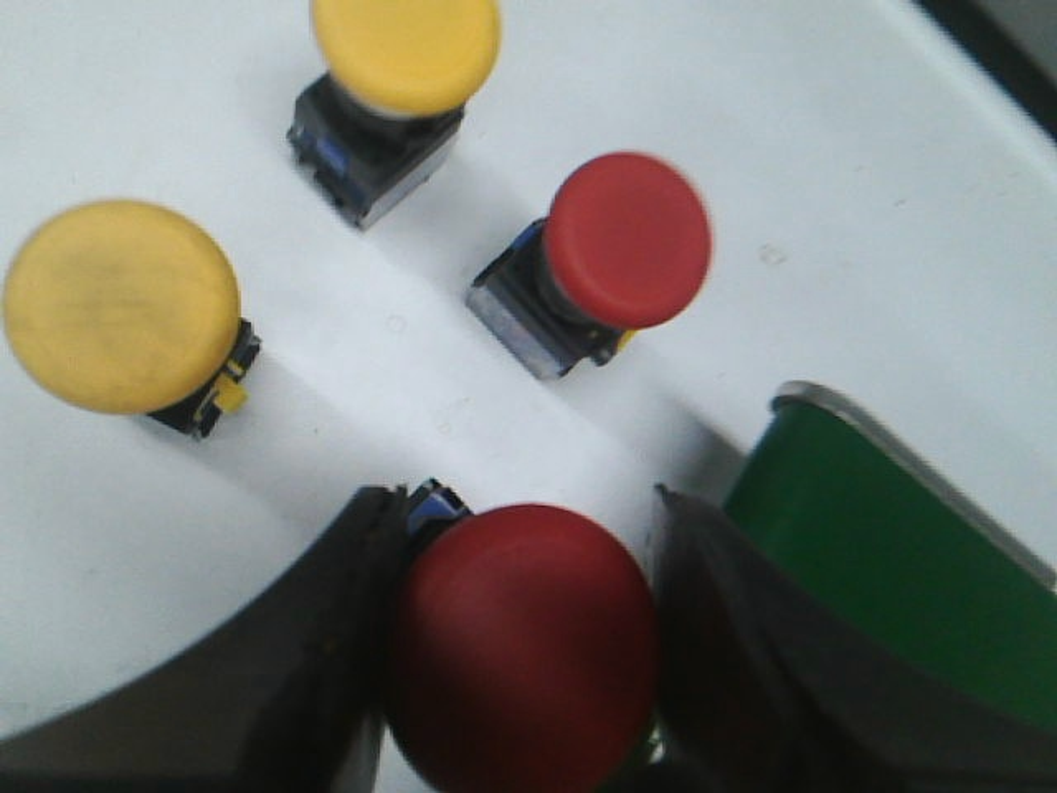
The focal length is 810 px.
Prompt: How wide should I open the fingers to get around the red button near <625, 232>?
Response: about 3.7 cm

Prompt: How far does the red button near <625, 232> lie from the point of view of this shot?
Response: about 17.1 cm

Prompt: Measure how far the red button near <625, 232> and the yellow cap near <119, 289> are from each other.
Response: about 9.7 cm

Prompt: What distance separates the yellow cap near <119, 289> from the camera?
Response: about 14.2 cm

